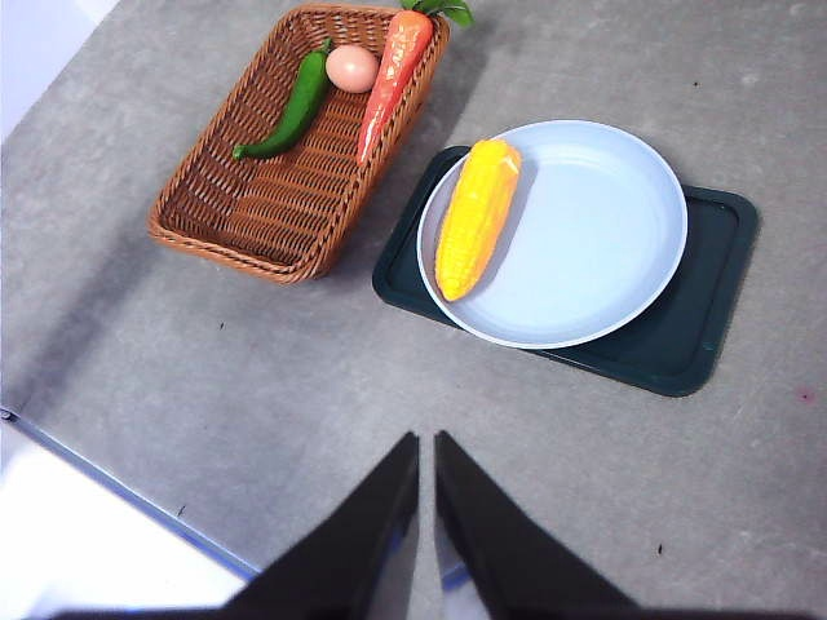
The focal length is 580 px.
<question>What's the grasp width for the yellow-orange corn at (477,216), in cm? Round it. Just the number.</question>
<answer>4</answer>
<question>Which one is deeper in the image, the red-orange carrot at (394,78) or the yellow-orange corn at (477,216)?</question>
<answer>red-orange carrot</answer>
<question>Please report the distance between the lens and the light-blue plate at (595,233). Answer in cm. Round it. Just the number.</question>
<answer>45</answer>
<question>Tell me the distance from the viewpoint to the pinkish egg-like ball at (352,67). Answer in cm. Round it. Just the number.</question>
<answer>55</answer>
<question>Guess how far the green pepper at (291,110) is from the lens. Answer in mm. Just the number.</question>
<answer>562</answer>
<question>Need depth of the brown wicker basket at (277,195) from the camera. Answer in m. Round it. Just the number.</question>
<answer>0.56</answer>
